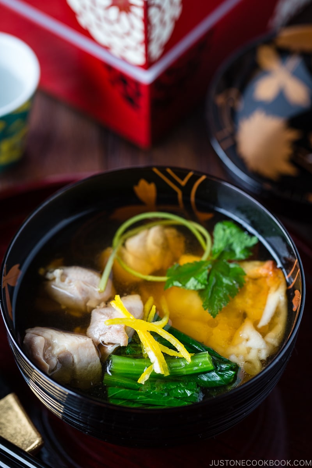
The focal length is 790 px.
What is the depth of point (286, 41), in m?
0.46
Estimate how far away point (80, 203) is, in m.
0.34
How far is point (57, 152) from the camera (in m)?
0.45
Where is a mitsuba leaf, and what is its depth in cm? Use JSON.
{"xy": [222, 285], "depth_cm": 31.4}
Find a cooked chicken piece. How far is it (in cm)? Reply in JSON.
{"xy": [148, 252], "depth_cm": 33.1}
